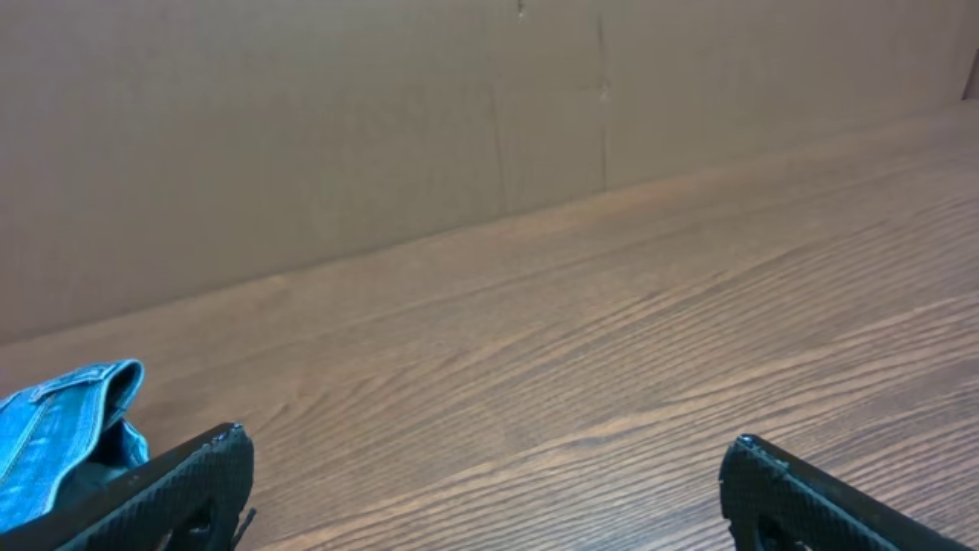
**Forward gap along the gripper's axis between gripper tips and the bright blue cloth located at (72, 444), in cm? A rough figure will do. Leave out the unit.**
12

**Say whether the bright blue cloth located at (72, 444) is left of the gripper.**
Yes.

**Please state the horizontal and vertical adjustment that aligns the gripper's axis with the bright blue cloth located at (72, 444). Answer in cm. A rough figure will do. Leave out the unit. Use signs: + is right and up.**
-22, -12

